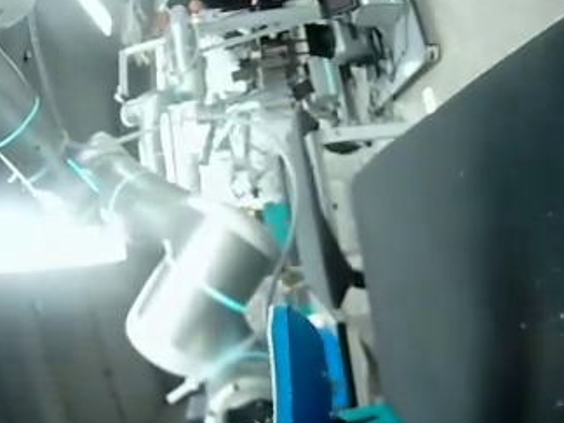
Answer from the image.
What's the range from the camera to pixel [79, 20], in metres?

Roughly 3.599 m.

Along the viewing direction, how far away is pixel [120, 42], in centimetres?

Roughly 467.9 cm.

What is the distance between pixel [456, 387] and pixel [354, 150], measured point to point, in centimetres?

Roughly 108.3 cm.

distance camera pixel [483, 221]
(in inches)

Roughly 9.2 in.

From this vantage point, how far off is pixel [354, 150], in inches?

Roughly 51.1 in.

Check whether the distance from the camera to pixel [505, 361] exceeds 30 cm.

No.

